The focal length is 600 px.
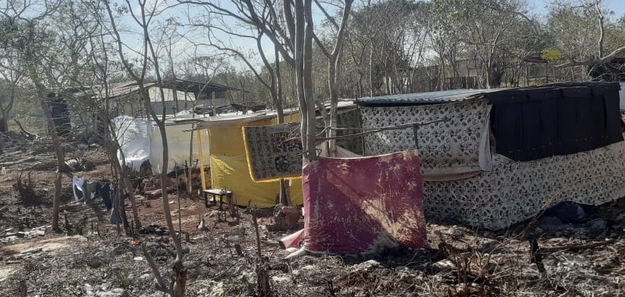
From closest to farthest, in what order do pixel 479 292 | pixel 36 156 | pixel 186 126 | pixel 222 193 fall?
pixel 479 292
pixel 222 193
pixel 186 126
pixel 36 156

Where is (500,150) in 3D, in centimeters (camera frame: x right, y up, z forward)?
(250, -3, 785)

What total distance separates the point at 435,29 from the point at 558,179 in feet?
48.9

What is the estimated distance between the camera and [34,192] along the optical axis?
549 inches

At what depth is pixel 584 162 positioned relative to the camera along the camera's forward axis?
8.75 m

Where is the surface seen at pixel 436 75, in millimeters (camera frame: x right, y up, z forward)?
(5701, 3346, 27301)

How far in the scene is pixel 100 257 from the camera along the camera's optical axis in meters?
7.76

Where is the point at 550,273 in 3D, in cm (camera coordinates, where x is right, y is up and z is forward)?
(216, -114, 538)

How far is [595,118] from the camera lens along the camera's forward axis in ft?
29.3

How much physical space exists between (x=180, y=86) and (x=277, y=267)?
16057 millimetres

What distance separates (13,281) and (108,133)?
3186mm

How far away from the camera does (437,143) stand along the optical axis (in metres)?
8.12

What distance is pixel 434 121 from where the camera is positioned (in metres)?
7.60

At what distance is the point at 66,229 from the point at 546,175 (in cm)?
772

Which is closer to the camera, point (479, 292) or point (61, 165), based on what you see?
point (479, 292)

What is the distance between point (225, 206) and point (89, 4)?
4.47 m

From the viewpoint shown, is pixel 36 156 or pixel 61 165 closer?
pixel 61 165

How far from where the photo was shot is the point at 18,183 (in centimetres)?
1355

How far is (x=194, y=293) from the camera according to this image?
227 inches

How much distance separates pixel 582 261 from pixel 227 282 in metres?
3.50

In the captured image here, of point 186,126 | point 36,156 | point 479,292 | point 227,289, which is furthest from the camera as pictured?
point 36,156

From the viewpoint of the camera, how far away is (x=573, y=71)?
21978 mm

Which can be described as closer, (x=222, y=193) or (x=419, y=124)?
(x=419, y=124)
